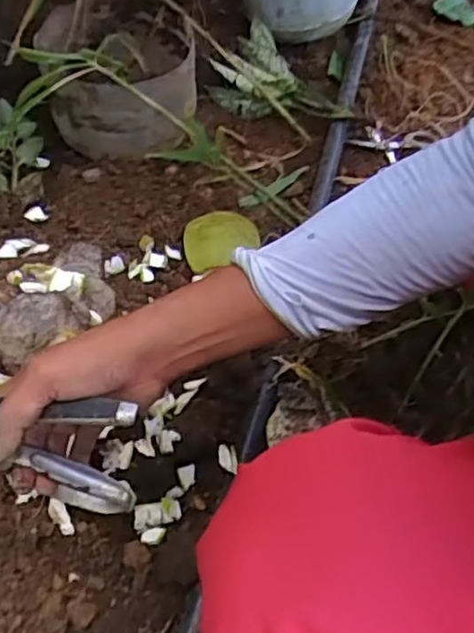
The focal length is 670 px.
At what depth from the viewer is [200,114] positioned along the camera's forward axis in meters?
0.802

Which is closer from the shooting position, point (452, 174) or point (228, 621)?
point (228, 621)

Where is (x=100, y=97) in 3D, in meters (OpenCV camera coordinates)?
(-0.140, -0.224, 0.673)

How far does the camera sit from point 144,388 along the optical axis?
0.420m

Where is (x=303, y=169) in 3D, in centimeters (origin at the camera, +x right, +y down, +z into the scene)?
(7.7, -17.3, 78.9)

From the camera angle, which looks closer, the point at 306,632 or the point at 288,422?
the point at 306,632

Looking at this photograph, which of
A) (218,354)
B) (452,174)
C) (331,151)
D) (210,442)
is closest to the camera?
(452,174)

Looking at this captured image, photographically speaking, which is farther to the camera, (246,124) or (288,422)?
(246,124)

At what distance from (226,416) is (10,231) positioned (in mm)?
287

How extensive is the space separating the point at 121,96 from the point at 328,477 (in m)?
0.540

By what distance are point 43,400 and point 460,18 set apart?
0.880 m

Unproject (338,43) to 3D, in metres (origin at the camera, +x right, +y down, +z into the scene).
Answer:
(0.133, -0.361, 0.889)

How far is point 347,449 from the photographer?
24.5cm

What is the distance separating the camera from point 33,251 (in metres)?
0.652

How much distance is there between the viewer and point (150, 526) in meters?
0.556

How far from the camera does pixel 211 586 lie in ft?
0.723

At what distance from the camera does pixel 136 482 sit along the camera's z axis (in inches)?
22.48

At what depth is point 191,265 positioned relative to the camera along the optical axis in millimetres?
674

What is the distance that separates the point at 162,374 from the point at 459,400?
1.221 feet

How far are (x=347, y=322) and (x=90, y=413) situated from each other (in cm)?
16.6

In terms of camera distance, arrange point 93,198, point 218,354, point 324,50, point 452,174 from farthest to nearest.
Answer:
1. point 324,50
2. point 93,198
3. point 218,354
4. point 452,174

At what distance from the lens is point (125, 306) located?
23.73 inches

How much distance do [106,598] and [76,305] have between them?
0.778 feet
